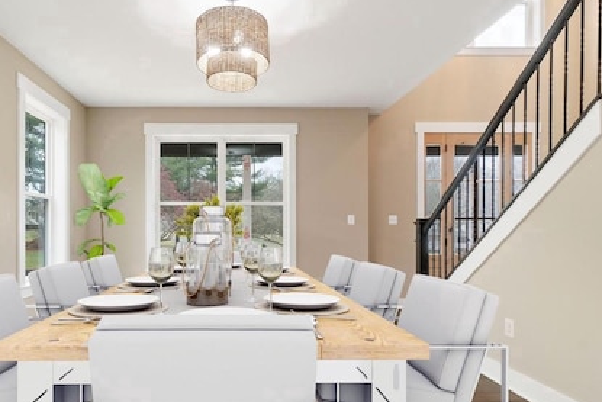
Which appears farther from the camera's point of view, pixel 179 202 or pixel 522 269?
pixel 179 202

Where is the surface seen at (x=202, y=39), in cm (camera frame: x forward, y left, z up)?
(279, 58, 93)

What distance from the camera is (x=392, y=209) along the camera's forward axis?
6396mm

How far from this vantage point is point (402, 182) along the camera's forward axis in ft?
21.1

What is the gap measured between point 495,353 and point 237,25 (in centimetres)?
281

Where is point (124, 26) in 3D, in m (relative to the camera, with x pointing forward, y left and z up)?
(3.48, 1.32, 1.28)

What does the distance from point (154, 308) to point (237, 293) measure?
44 centimetres

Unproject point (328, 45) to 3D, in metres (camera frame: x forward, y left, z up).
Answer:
(4.02, -0.20, 1.25)

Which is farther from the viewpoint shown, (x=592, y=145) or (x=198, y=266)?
(x=592, y=145)

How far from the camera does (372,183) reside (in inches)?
252

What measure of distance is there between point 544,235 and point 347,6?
1.93 m

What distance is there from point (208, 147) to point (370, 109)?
209 cm

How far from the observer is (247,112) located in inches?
233

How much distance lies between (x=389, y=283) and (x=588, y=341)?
1.20 m

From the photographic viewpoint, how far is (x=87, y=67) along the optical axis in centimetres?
433

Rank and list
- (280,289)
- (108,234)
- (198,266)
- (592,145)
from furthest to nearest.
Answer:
(108,234), (592,145), (280,289), (198,266)

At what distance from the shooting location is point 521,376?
10.3 ft

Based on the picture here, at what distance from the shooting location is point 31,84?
4.10m

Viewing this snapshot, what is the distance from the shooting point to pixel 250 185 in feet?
20.1

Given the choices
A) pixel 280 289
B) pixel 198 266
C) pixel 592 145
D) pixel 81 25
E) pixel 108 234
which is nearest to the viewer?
pixel 198 266

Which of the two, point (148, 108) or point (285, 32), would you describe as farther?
point (148, 108)

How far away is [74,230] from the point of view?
17.3 ft

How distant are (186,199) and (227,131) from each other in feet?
3.31
